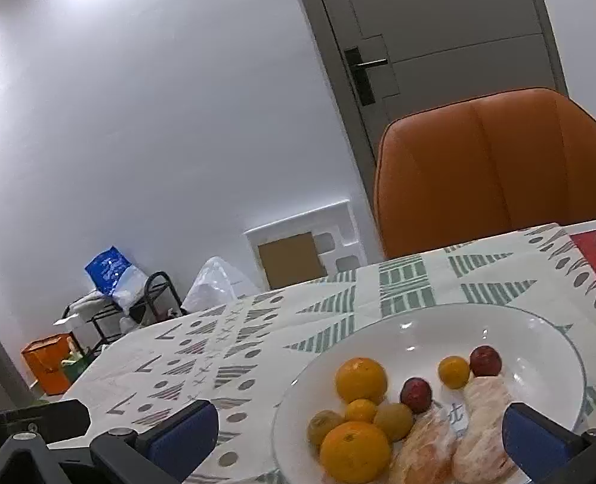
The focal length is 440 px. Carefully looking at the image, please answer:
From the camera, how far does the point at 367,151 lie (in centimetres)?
171.3

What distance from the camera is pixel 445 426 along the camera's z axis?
0.811 ft

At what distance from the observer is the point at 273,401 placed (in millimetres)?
372

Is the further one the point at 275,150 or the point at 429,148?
the point at 275,150

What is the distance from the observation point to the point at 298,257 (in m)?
1.855

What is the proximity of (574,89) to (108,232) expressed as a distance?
2.142 meters

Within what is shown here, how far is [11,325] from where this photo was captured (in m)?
2.466

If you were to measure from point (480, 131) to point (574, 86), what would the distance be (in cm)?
99.8

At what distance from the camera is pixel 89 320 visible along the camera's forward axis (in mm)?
2229

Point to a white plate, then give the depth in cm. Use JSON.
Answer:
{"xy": [553, 338], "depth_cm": 25.7}

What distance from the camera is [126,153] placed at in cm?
191.9

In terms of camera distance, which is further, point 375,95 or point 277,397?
point 375,95

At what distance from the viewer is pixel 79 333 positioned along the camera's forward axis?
7.101ft

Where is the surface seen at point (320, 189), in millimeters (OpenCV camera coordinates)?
(87, -215, 1803)

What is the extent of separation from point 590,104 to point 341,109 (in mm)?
935

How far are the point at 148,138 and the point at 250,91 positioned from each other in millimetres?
507

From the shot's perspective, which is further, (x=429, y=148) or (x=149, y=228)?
(x=149, y=228)

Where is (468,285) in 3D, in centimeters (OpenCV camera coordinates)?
(17.4, 4.3, 43.3)
